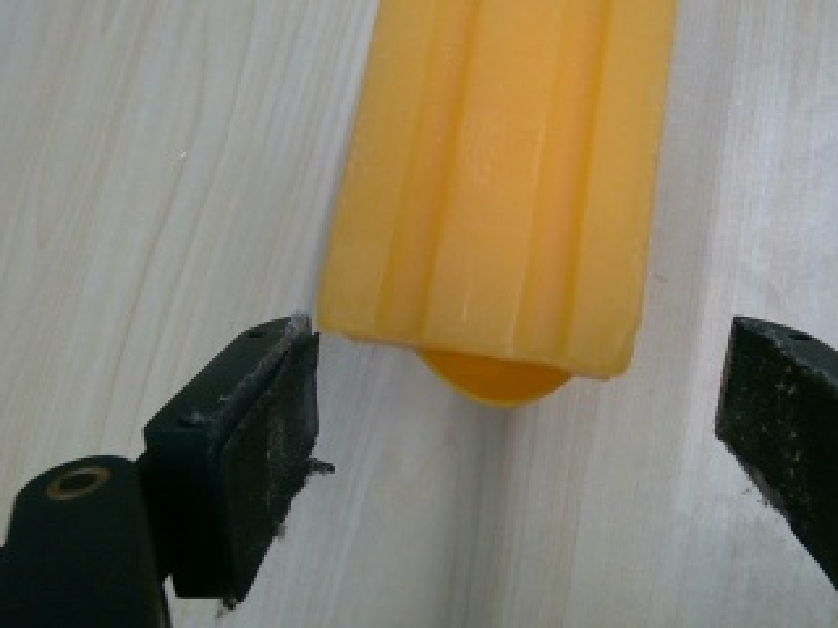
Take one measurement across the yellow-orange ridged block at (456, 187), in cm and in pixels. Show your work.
Real span ≈ 6.9 cm
Opposite edges: (347, 175), (651, 210)
Apparent span = √((651 − 347)² + (210 − 175)²) = 306 px
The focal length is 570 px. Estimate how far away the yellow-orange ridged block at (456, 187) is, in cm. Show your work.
Distance = focal length × real span ÷ apparent span = 570 × 6.9 ÷ 306 = 12.9 cm
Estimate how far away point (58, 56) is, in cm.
25.2
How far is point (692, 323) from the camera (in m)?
0.20
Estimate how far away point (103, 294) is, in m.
0.23
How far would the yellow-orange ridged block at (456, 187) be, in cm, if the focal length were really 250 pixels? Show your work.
Distance = focal length × real span ÷ apparent span = 250 × 6.9 ÷ 306 = 5.6 cm
